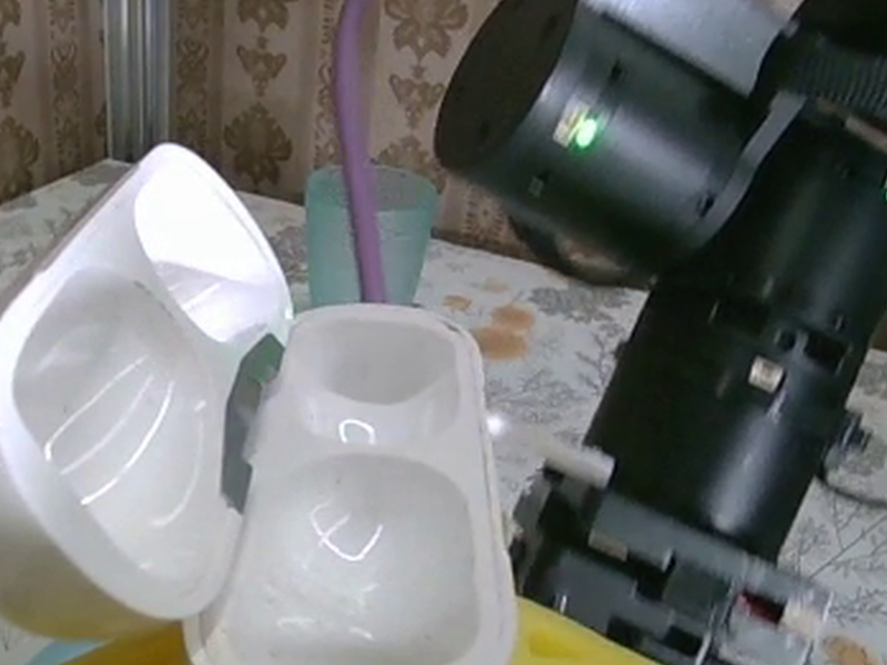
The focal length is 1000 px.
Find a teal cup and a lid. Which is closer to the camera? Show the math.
Teal cup: at (406, 197), depth ≈ 59.2 cm
Lid: at (70, 421), depth ≈ 6.4 cm
Compare the depths: 6.4 < 59.2
Closer: lid
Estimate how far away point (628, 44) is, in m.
0.218
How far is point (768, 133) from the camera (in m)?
0.233
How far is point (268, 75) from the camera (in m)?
0.845
